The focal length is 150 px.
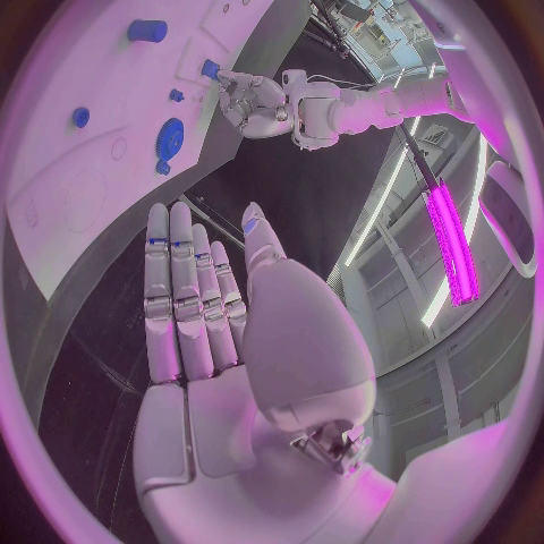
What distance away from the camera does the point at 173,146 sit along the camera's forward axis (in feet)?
0.644

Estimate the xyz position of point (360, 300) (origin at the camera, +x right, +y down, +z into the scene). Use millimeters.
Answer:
(1440, 358, 2078)

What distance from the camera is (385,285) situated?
7.478ft

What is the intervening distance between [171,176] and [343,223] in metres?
1.190

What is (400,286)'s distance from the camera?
6.555 feet

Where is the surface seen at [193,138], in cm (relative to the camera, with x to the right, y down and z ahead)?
(-16.4, -23.8, 27.0)

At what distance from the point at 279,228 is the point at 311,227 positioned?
0.792 feet

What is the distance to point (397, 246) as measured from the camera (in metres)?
1.989

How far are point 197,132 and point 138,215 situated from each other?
0.194 meters

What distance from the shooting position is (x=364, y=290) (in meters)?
2.419

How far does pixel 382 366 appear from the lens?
1635 millimetres

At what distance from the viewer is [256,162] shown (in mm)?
869

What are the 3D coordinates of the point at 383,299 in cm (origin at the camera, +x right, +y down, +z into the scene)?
(207.1, 39.9, 224.4)

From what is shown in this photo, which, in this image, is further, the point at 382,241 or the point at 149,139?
the point at 382,241

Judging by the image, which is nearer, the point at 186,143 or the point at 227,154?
the point at 186,143

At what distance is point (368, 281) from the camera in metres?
2.592

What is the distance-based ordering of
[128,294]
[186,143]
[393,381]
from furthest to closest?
[393,381]
[128,294]
[186,143]

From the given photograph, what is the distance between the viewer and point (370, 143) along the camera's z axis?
0.924 metres

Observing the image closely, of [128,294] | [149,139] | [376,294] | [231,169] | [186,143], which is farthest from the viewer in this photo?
[376,294]

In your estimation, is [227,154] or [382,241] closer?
[227,154]

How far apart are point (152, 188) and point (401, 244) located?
10.722 feet

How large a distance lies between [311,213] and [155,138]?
3.369 feet

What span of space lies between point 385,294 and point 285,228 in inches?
93.33
